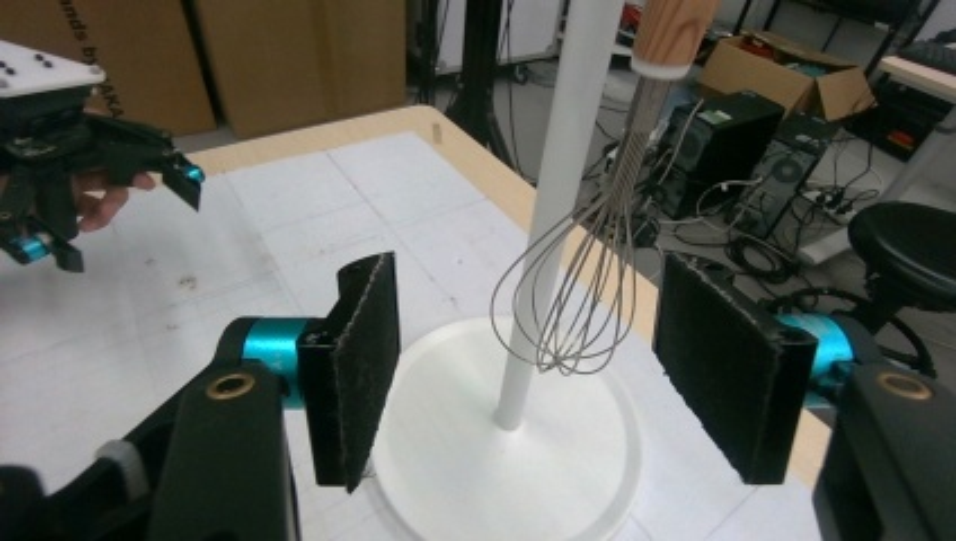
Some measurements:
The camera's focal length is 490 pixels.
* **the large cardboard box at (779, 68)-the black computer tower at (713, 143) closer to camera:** The black computer tower
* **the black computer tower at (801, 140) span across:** 14.2 centimeters
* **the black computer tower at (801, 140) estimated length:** 43.3 centimeters
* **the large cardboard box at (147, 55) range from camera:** 154.9 centimeters
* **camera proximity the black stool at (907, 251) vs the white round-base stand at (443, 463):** The white round-base stand
